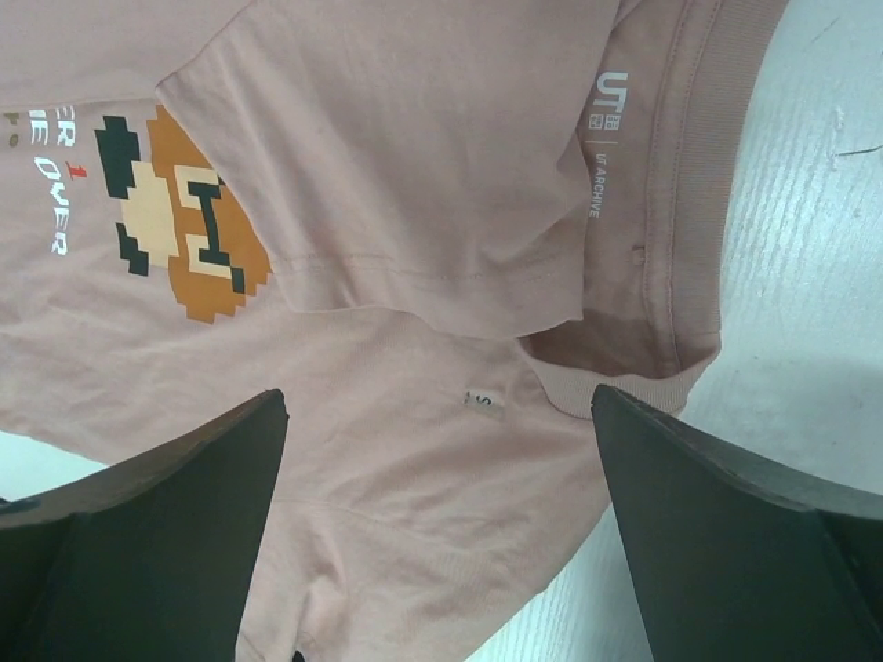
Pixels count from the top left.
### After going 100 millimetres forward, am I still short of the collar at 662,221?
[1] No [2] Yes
1

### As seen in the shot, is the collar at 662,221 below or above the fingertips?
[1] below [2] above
2

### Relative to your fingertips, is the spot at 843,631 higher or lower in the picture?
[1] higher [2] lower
2

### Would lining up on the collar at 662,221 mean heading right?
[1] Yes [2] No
1

